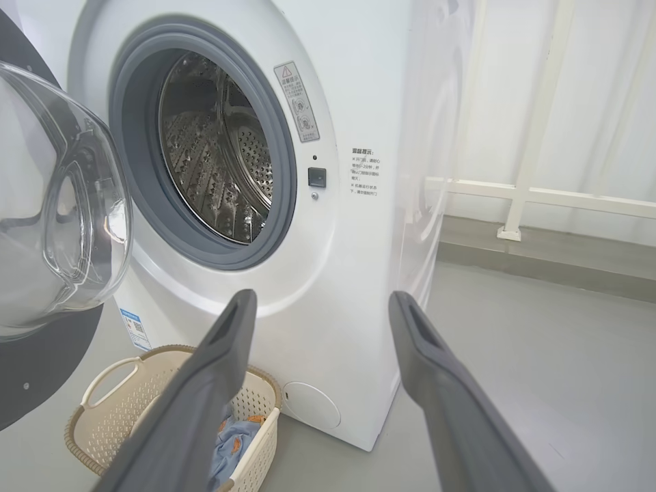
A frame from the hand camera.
> Which one is closer up, the point at (7,457) or the point at (570,80)?
(A) the point at (570,80)
(B) the point at (7,457)
(B)
> How long would a straight line from the white washing machine near (353,273) to the white railing near (593,201) be?
(A) 1.762 m
(B) 1.072 m
(C) 0.652 m
(D) 0.397 m
(B)
> Say whether the white railing near (593,201) sits closer to the lens than the white washing machine near (353,273) does.
(A) Yes
(B) No
(B)
> Can you tell me which is farther away, the point at (315,113) or the basket near (115,402)?
(A) the basket near (115,402)
(B) the point at (315,113)
(A)
> Estimate the distance from the camera to the point at (281,318).
(A) 1.027 m
(B) 0.493 m
(B)
